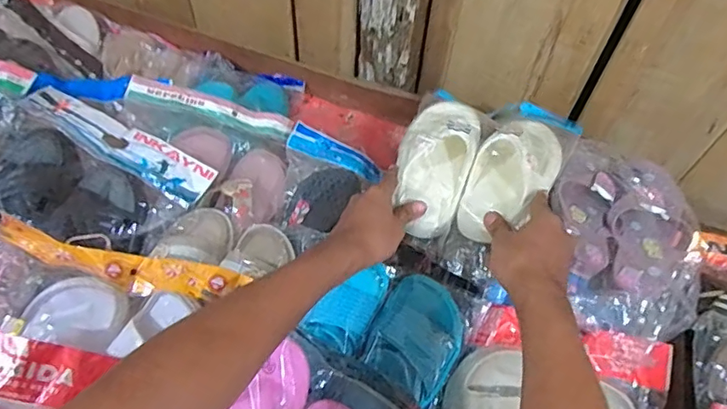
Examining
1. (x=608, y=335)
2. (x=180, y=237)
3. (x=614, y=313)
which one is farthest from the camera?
(x=180, y=237)

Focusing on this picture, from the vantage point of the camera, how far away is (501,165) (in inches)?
25.42

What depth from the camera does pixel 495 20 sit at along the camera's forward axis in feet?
2.428

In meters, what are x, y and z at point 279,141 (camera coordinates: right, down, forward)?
(-0.117, -0.085, 0.718)

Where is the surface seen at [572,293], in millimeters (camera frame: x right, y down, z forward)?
(227, 97, 547)

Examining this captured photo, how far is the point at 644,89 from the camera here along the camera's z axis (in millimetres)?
744

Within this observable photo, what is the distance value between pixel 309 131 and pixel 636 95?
478mm

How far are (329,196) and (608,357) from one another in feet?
1.223

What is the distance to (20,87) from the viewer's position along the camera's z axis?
658 millimetres

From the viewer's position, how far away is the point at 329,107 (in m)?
0.857

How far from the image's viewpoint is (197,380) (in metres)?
0.315

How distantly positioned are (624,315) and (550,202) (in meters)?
0.162

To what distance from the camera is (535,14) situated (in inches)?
28.03

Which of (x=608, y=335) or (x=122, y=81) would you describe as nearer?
(x=608, y=335)

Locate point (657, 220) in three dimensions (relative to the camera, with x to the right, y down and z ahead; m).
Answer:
(0.350, 0.020, 0.606)

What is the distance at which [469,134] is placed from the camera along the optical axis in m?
0.629

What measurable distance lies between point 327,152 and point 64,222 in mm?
328

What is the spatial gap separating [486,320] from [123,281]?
39.7 cm

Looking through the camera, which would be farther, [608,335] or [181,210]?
[181,210]

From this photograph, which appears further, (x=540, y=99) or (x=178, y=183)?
(x=540, y=99)

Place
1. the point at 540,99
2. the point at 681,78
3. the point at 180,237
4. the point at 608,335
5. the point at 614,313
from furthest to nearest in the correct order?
1. the point at 540,99
2. the point at 681,78
3. the point at 180,237
4. the point at 608,335
5. the point at 614,313

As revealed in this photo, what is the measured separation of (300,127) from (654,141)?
554 millimetres

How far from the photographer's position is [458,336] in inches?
21.56
